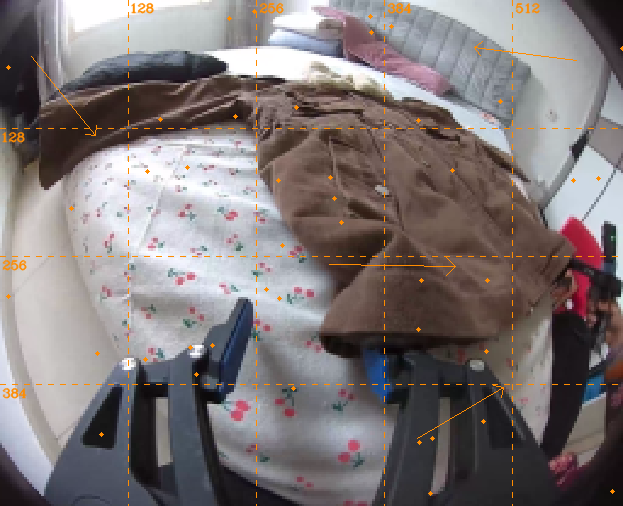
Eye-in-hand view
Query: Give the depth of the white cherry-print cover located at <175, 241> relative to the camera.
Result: 0.156 metres.
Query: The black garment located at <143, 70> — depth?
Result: 0.310 metres.
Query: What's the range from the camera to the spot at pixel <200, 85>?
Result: 0.348 metres.
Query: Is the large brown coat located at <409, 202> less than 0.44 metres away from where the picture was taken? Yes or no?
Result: Yes.
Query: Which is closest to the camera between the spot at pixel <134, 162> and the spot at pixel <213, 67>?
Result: The spot at pixel <134, 162>.
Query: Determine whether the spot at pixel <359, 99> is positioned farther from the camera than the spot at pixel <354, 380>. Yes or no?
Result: Yes.
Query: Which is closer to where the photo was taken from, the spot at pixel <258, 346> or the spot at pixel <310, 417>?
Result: The spot at pixel <310, 417>.
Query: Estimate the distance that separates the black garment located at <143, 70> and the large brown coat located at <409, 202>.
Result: 0.542 metres.
